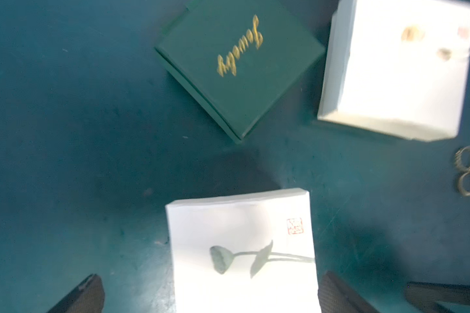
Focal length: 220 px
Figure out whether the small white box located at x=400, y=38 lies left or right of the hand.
right
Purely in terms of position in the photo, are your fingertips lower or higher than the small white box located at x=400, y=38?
lower
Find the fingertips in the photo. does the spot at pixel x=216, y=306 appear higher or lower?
lower
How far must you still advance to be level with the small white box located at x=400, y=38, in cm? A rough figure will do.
10
